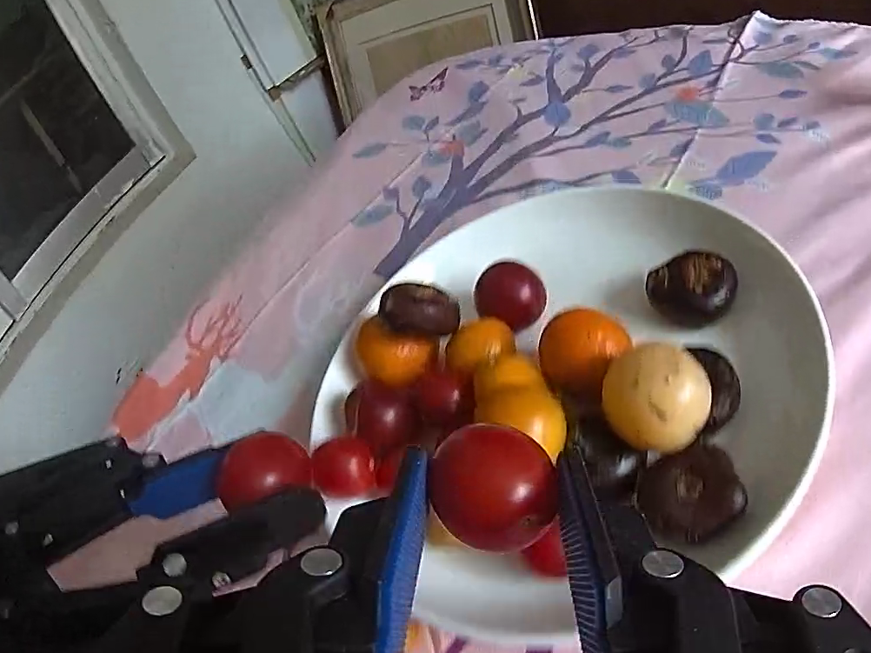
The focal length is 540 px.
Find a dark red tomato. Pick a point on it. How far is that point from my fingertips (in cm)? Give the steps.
Where the fingertips would meet: pixel (498, 475), depth ≈ 12.9 cm
Dark red tomato: pixel (492, 486), depth ≈ 11.1 cm
Forward = object depth − fingertip depth = 11.1 − 12.9 = -1.8 cm
Right of the fingertips ≈ -0.1 cm
Down from the fingertips ≈ -0.3 cm
Distance = √(forward² + right² + down²) = √((-1.8)² + (-0.1)² + (-0.3)²) = 1.8 cm
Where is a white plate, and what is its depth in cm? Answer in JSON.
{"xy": [594, 247], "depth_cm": 31.7}
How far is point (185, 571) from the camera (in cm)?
11.4
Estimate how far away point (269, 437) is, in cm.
15.9
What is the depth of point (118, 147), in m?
1.08
